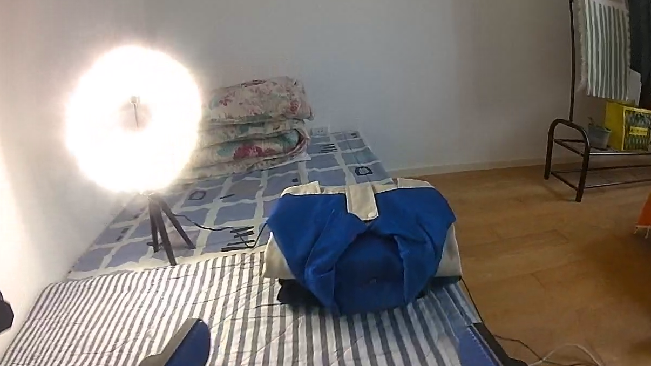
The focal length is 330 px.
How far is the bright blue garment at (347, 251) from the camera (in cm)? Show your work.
Real size ≈ 24.7 cm
Edges: (284, 255), (443, 246)
Size in pixels = sqrt((443 - 284)^2 + (255 - 246)^2) = 159 px
Depth = focal length * real size / size in pixels = 330 * 24.7 / 159 = 51.3 cm
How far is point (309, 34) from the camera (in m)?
1.542
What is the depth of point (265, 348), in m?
0.483
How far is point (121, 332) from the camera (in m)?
0.520
